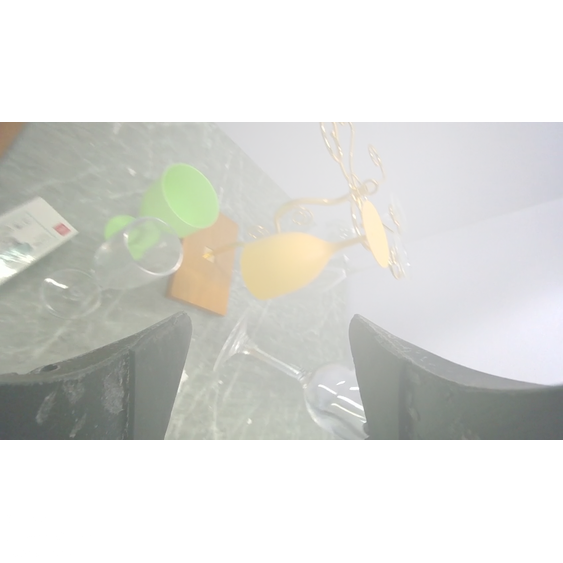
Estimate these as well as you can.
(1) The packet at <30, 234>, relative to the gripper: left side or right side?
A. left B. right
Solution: A
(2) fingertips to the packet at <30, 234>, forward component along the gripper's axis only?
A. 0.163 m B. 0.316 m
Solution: A
